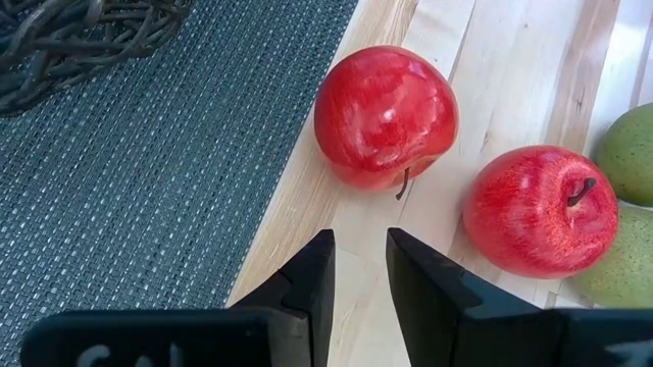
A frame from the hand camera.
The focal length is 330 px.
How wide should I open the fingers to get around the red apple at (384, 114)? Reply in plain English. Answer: 3.0 inches wide.
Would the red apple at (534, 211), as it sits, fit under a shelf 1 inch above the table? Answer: No
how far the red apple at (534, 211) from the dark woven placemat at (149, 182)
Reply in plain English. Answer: My estimate is 8.7 inches.
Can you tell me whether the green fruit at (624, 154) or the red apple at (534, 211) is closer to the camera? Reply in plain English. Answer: The red apple, by the look of it.
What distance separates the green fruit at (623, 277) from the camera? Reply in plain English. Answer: 8.2 inches or so.
